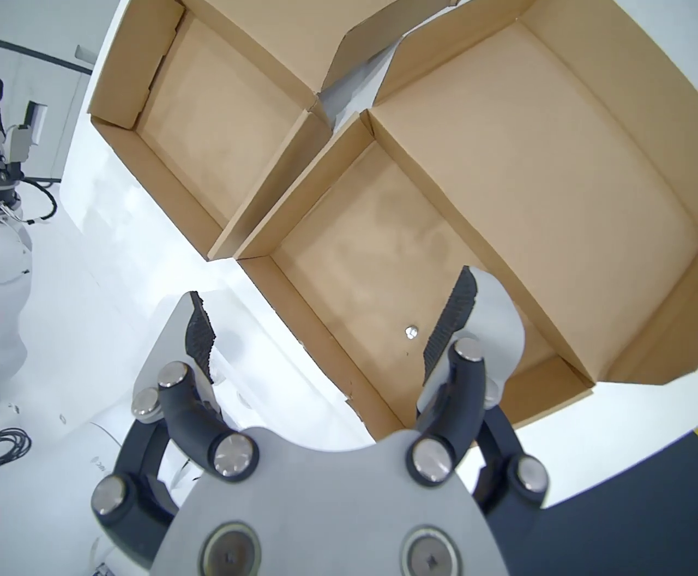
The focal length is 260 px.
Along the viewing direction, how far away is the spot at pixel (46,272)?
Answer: That's 1.948 meters.
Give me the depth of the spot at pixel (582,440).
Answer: Looks like 0.266 meters.
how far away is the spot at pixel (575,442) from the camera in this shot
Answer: Roughly 0.270 meters.
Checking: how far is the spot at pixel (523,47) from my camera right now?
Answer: Looks like 0.231 meters.
